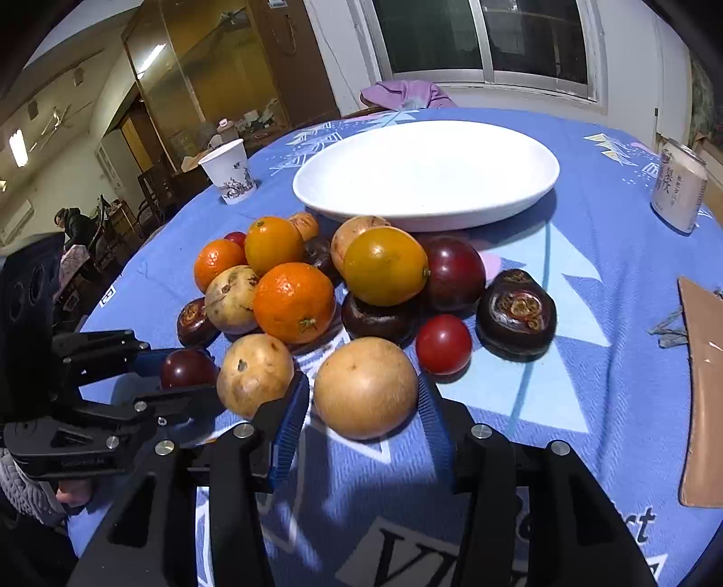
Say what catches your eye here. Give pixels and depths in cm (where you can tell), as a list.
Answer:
- bare white plate [425, 172]: 25.8 cm
- dark red plum [188, 368]: 13.7 cm
- brown pouch [705, 384]
- large tan fruit [366, 389]: 10.2 cm

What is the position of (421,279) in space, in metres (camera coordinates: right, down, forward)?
(0.025, -0.013, 0.119)

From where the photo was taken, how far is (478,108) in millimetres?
420

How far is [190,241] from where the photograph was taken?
0.309 metres

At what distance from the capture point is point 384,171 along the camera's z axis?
0.916 feet

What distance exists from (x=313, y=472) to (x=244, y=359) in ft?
0.209

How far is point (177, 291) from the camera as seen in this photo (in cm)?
24.2

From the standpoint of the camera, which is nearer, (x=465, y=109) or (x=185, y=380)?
(x=185, y=380)

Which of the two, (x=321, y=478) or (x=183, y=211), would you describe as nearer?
(x=321, y=478)

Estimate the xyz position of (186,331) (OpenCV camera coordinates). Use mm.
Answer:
(-127, 17, 171)

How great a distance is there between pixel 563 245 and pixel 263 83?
1391 millimetres

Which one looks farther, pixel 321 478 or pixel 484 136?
pixel 484 136

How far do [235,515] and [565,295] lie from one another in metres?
0.185

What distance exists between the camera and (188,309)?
18.3cm

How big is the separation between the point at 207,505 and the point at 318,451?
0.232 ft

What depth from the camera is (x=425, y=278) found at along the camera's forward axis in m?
0.122

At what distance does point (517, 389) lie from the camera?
4.45 inches

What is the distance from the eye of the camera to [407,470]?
103mm
